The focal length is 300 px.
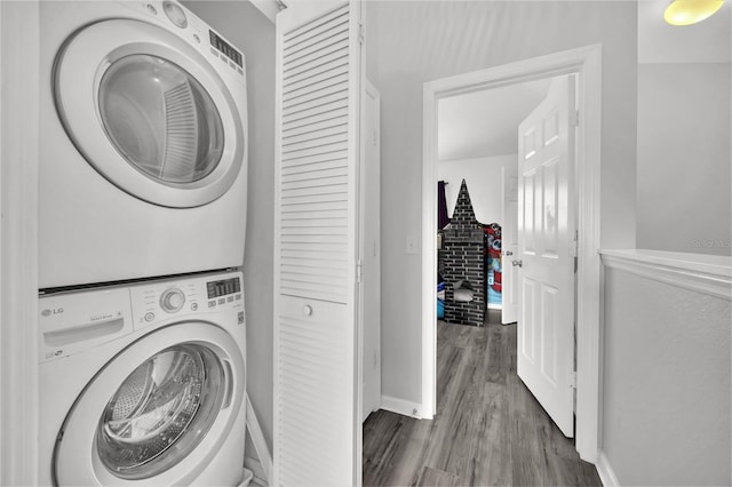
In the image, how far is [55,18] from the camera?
2.33ft

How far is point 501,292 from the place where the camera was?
440cm

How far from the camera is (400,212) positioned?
1.95m

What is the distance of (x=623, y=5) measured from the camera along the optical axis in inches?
55.6

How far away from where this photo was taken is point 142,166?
0.93 meters

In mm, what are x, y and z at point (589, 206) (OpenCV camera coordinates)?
(1109, -184, 1506)

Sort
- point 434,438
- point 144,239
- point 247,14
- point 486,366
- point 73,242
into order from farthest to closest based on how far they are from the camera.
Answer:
point 486,366
point 434,438
point 247,14
point 144,239
point 73,242

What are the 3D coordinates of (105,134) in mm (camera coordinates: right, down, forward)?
(-686, -288, 801)

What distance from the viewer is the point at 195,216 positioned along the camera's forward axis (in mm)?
1026

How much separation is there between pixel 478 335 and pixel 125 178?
358 centimetres

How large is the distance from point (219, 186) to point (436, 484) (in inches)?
61.3

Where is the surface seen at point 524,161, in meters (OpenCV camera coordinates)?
(1.22, -0.63, 2.35)

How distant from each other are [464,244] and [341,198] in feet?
11.8

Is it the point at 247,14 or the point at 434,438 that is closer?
the point at 247,14

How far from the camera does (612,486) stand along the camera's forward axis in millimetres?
1276

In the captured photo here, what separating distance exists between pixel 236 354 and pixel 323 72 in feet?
3.52

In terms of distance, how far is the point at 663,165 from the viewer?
7.32ft

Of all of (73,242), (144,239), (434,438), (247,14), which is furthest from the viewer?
(434,438)

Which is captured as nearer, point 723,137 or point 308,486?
point 308,486

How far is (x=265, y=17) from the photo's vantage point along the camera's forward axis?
1.33 meters

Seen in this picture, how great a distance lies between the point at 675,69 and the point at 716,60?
24 cm

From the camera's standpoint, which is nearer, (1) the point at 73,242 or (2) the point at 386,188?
(1) the point at 73,242

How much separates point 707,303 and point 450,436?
1.37 m
